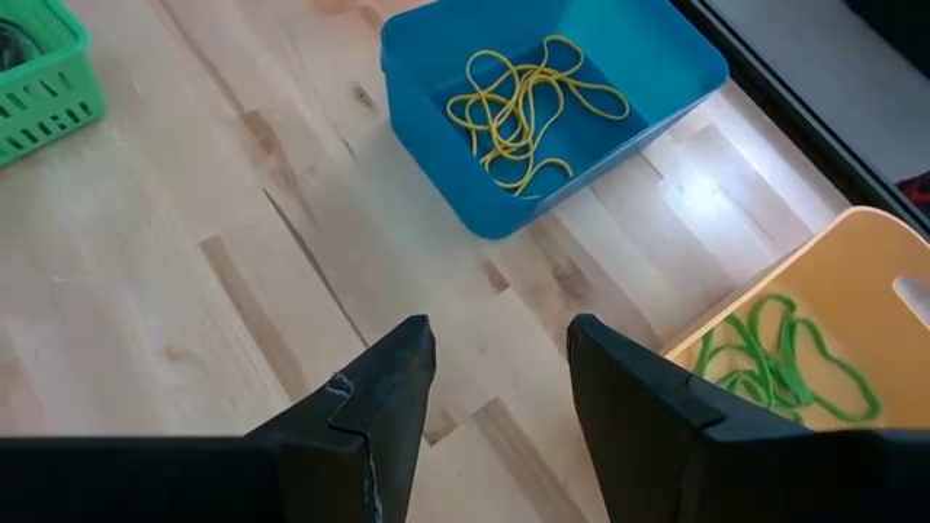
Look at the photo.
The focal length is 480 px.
- How far forward is the green basket located at (50, 87), measured from the fingertips along where the gripper points?
- 141 mm
- Compute the displacement from the fingertips to the blue basket located at (650, 53) in the end-effector frame.
- Right: 116 mm, up: 73 mm, forward: 251 mm
- what in-plane offset gets the end effector aligned with the green basket located at (50, 87) in the wrist cam view
- Left: 208 mm, up: 53 mm
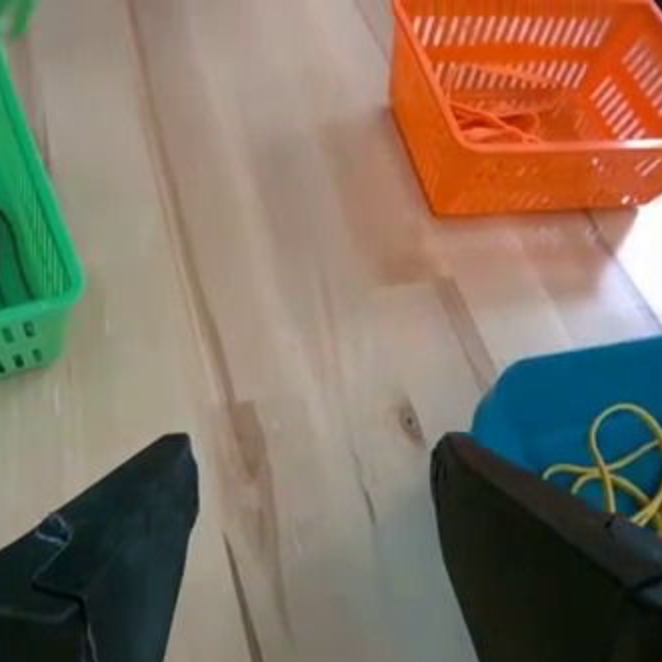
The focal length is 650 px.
- How far forward is the orange basket located at (561, 107), measured from the fingertips along where the gripper points?
- 312 mm
- what in-plane offset gets the end effector aligned with the orange basket located at (561, 107) in the wrist cam view
- Right: 164 mm, up: 58 mm
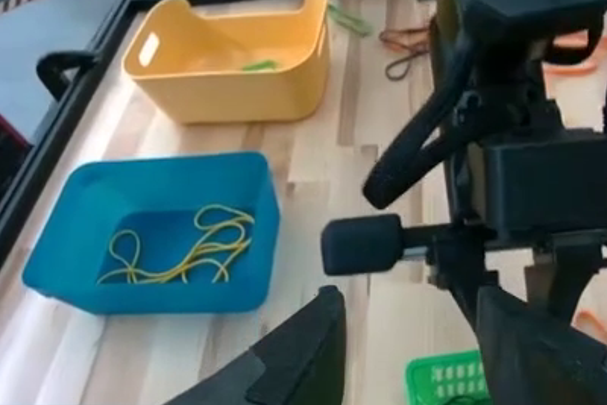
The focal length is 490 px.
- How far forward is the green basket located at (443, 376), measured from the fingertips along where the gripper points?
- 172 mm
- what in-plane offset gets the end effector aligned with the green basket located at (443, 376) in the wrist cam view
- Right: 39 mm, down: 150 mm
